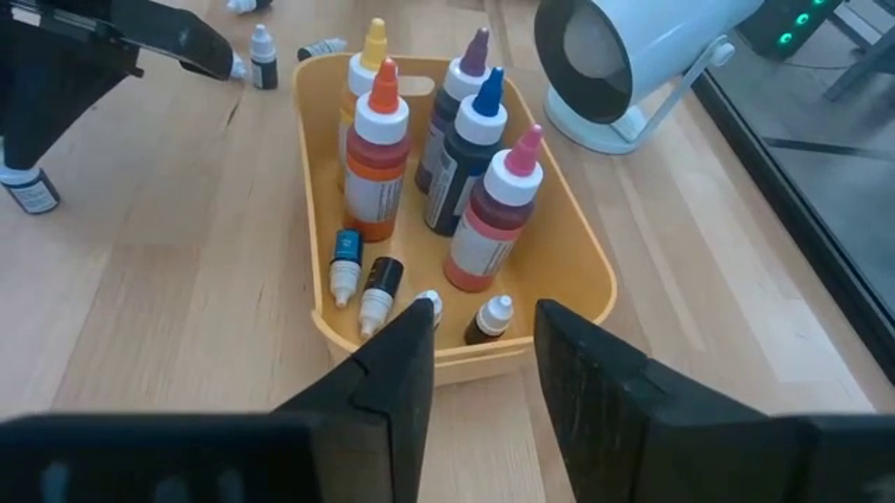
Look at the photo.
Q1. how far till the fingertips are even with the orange tray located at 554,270
A1. 15 centimetres

Q2. Quick one: lateral offset from the jaws to the orange tray?
A2. 5 centimetres to the right

Q3. how far ahead along the gripper direction is the small dark food coloring bottle located at 490,323
A3. 13 centimetres

